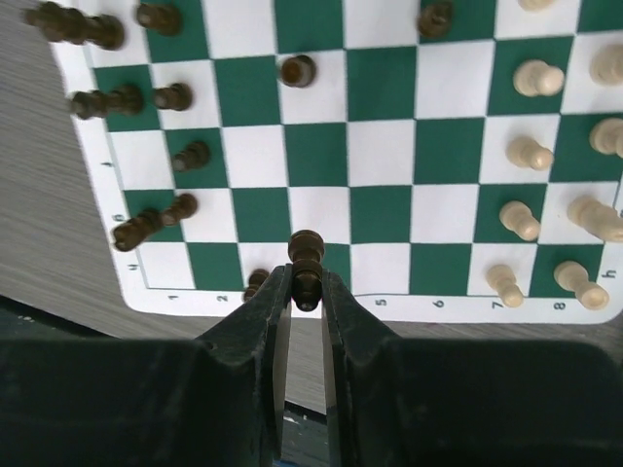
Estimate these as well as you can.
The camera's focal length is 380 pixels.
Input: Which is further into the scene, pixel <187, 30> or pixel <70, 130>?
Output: pixel <70, 130>
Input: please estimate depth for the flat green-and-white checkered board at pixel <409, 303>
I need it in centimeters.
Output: 25.1cm
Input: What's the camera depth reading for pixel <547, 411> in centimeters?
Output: 3.0cm
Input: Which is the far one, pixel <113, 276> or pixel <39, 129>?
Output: pixel <113, 276>
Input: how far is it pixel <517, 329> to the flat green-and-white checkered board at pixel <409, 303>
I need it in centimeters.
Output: 7.4cm
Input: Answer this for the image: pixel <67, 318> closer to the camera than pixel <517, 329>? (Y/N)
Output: N
